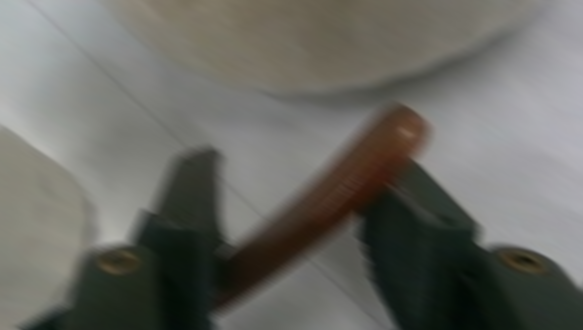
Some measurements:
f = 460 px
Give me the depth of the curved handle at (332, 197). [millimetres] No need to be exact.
88 mm

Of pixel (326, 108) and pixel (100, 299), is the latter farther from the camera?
no

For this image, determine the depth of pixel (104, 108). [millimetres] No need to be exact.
177 mm

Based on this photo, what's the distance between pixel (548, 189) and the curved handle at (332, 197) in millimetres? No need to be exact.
66 mm

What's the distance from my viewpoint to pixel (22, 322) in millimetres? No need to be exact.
134 mm

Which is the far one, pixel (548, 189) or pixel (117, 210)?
pixel (117, 210)

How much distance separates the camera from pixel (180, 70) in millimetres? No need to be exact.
174 mm

